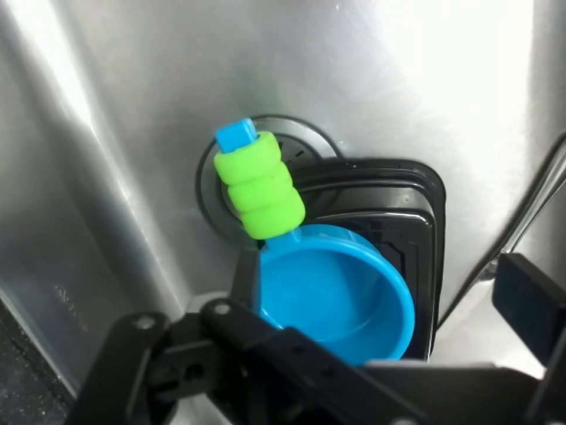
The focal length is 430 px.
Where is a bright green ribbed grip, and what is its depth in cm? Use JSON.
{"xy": [262, 192], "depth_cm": 22.6}
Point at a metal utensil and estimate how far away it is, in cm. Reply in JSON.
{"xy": [547, 176], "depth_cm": 32.6}
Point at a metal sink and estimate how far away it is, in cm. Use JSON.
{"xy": [441, 88], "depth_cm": 30.0}
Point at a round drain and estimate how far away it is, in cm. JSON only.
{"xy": [303, 144], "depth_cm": 31.7}
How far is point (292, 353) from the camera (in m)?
0.090
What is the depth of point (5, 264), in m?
0.221
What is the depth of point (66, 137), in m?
0.295
